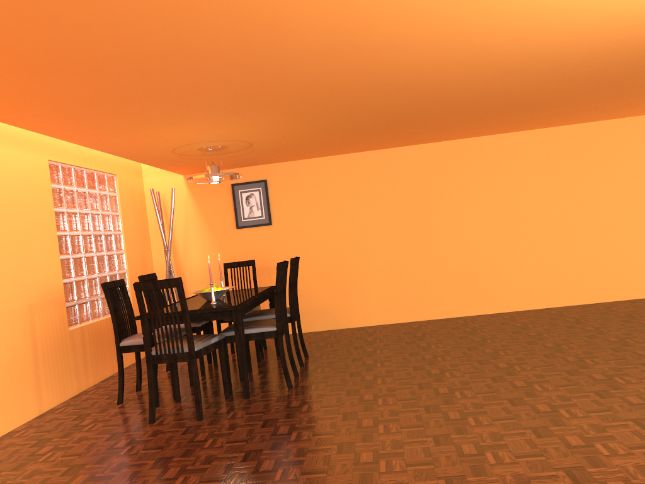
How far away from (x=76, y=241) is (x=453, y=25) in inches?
130

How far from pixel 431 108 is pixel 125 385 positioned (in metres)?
3.00

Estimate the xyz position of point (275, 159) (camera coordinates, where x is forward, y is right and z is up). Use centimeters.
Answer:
(534, -45, 79)

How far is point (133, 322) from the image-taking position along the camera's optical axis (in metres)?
3.90

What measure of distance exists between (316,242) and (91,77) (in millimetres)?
3398

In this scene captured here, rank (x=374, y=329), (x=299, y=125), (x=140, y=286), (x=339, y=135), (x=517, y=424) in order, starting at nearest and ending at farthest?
(x=517, y=424), (x=140, y=286), (x=299, y=125), (x=339, y=135), (x=374, y=329)

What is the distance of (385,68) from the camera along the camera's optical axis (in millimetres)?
2735

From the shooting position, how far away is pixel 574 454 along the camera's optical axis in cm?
212

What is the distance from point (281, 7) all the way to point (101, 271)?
3.43 m

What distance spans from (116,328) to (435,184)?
3230mm

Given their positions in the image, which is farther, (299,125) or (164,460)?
(299,125)

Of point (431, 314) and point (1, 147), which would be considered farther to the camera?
point (431, 314)

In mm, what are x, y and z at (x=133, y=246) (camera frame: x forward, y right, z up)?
(5290, -1793, -45)

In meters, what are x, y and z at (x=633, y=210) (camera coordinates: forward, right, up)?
(5.27, 2.94, 0.30)

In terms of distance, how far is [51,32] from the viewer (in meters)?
1.87

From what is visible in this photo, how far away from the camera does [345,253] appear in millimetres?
5529

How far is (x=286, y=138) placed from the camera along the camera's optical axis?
4.29 metres

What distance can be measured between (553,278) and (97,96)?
438 centimetres

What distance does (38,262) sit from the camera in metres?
3.78

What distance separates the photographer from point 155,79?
2485mm

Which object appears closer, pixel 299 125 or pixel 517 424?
pixel 517 424

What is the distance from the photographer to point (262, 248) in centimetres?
561

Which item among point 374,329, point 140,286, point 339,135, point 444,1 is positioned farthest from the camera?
point 374,329
